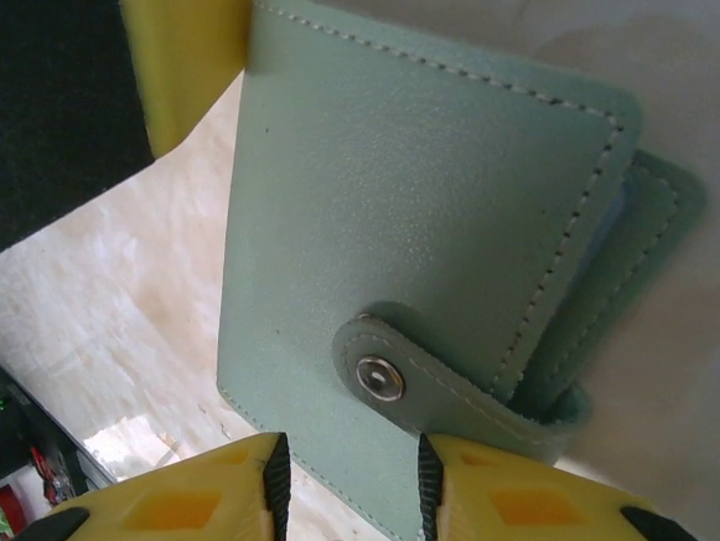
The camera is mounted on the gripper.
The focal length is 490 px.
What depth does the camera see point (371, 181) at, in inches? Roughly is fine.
It's roughly 3in from the lens.

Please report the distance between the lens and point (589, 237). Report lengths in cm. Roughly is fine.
Depth: 6cm.

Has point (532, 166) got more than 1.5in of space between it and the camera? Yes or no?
Yes

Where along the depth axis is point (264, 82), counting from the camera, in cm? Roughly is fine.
Its depth is about 9cm.

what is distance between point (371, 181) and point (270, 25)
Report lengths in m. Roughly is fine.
About 0.03m, straight-line.

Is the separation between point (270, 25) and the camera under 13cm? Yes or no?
Yes

